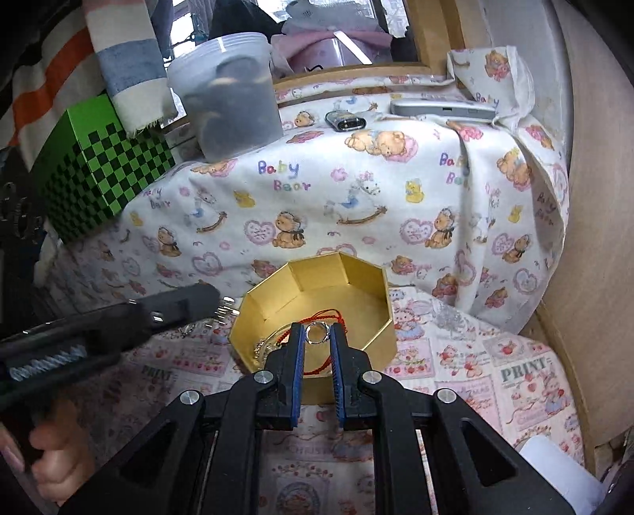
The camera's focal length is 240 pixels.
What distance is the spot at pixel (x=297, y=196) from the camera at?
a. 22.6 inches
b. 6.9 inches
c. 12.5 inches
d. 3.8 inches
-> b
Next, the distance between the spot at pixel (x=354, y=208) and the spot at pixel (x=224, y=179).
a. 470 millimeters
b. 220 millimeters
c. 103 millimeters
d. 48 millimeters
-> c
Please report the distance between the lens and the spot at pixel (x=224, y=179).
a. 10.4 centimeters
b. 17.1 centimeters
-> b
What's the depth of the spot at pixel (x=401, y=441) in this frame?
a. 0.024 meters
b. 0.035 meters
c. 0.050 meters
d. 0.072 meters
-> c
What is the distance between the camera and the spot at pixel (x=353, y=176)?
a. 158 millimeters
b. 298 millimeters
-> a
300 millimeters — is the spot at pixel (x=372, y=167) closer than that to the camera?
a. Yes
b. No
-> a
